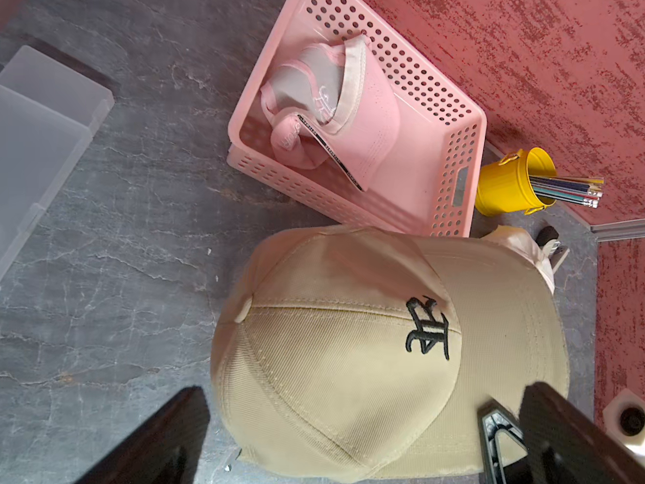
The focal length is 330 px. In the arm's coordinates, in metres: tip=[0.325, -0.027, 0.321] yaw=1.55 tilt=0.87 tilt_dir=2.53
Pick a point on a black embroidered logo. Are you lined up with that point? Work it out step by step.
Black embroidered logo: pixel (427, 331)
Where the gripper would land if lowered straight down: (265, 352)
Error right in the picture ≈ 0.083 m
Error up in the picture ≈ 0.008 m
Picture right, in the arm's axes = (cos(yaw), sin(yaw)) = (cos(1.55), sin(1.55)) = (0.021, 1.000)
Picture up, in the arm's axes = (-sin(yaw), cos(yaw)) = (-1.000, 0.021)
Move = error right × picture right + error up × picture up = 0.083 × (0.021, 1.000) + 0.008 × (-1.000, 0.021) = (-0.006, 0.083) m
Goal = tip + move = (0.325, -0.027) + (-0.006, 0.083) = (0.319, 0.056) m
Length of the move = √((-0.006)² + 0.083²) = 0.083 m
Lined up (within 0.02 m)? 0.083 ≥ 0.02, so no
